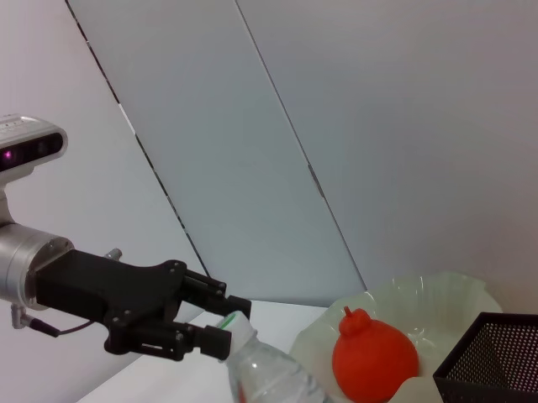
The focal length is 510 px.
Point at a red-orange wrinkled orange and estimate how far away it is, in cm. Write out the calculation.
Position in the image: (375, 357)
Edge pixels: (333, 349), (419, 370)
Apparent size = √((419 − 333)² + (370 − 349)²) = 89 px
Physical size ≈ 8.2 cm
Depth = focal length × physical size / apparent size = 510 × 8.2 / 89 = 47.0 cm
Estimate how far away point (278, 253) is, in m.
0.789
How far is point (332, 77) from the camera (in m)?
0.560
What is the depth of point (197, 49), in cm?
71.3
